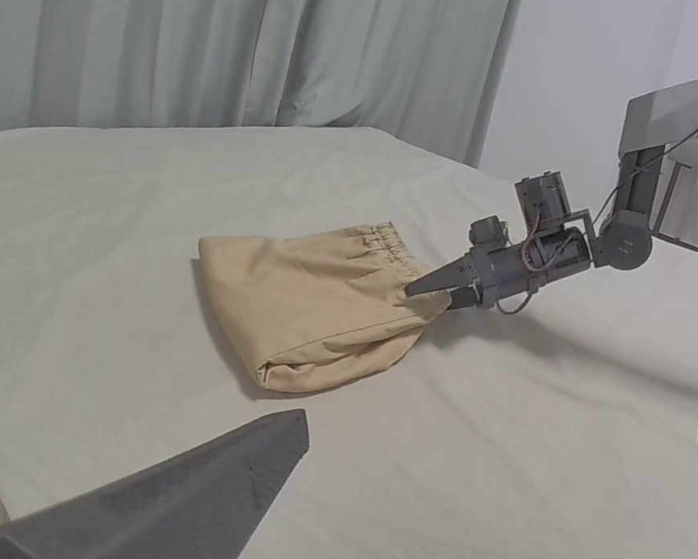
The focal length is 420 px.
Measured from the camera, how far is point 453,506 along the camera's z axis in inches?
11.81

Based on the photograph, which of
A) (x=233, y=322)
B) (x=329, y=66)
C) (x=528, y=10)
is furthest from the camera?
(x=528, y=10)

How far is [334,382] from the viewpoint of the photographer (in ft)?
1.280

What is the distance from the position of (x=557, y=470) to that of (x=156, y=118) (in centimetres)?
126.4

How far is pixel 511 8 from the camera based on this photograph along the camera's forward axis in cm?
179.6

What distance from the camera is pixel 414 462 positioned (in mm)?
336

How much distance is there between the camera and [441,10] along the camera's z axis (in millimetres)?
1568

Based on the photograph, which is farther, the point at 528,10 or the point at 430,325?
the point at 528,10

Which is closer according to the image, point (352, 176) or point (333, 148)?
point (352, 176)

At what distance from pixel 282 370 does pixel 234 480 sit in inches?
11.34

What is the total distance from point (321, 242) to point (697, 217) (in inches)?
100.75

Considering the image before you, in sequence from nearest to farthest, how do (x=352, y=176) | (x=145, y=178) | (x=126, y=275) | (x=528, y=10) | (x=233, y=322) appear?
1. (x=233, y=322)
2. (x=126, y=275)
3. (x=145, y=178)
4. (x=352, y=176)
5. (x=528, y=10)

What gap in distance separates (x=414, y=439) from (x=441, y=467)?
3.5 centimetres

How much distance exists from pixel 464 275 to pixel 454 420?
0.499 feet

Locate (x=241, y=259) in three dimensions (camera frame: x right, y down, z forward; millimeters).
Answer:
(-124, -21, 503)

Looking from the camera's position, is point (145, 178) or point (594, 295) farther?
point (145, 178)

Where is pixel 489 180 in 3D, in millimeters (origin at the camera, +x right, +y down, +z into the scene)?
(443, -316, 1268)

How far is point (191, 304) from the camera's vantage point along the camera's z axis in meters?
0.480

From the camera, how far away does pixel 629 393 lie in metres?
0.409

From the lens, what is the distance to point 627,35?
1474mm

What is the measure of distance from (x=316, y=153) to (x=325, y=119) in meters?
0.413

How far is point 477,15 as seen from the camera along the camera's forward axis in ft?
5.519

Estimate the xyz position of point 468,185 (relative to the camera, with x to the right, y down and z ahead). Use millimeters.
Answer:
(335, -268, 1147)
